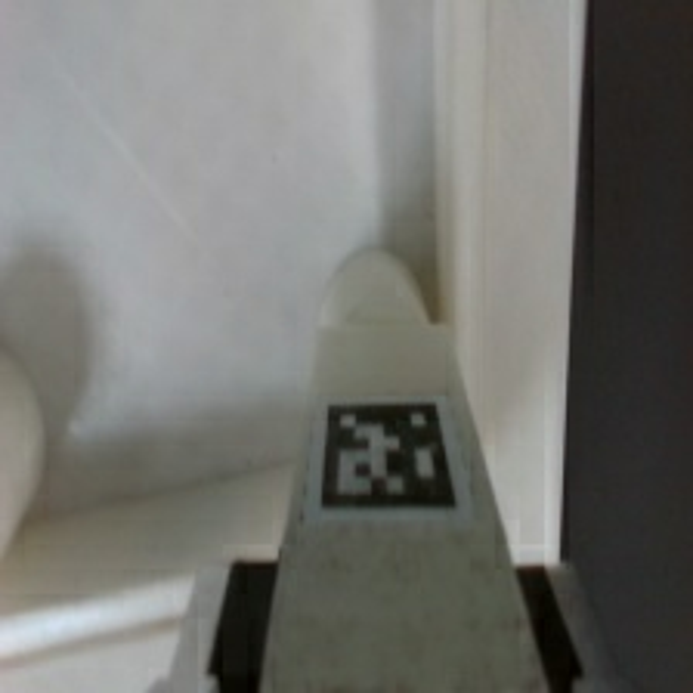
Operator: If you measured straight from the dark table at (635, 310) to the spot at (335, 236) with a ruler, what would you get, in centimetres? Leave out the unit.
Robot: 9
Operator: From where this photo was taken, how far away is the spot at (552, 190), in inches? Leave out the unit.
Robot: 4
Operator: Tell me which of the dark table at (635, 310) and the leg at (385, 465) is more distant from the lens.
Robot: dark table
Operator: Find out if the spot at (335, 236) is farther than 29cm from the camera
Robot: no
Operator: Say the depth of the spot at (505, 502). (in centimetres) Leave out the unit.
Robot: 13
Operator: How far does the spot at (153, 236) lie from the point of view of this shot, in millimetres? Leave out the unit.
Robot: 134
